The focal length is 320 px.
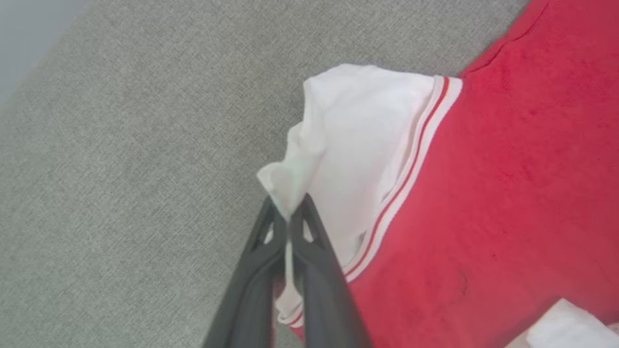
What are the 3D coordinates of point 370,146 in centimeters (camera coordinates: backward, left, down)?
(-17.4, -3.4, -1.5)

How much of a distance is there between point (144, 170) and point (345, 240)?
5.22 inches

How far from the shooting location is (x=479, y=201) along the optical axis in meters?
0.189

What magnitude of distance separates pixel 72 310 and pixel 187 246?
87 mm

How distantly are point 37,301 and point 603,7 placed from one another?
0.415m

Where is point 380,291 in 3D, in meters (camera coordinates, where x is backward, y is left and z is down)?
(-0.186, -0.042, 0.070)

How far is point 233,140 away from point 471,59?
15.7cm

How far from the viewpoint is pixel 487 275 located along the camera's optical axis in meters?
0.187

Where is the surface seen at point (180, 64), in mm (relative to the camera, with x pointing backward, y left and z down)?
(-205, 84, -72)

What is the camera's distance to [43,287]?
195 millimetres

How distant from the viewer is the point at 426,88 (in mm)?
187

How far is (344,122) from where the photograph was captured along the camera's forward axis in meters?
0.169

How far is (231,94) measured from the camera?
0.200m

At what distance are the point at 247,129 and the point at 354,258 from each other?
4.00 inches

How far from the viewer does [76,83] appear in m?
0.211

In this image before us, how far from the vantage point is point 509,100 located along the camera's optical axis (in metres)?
0.193

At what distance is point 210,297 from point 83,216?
9.8 cm

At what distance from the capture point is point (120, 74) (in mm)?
208
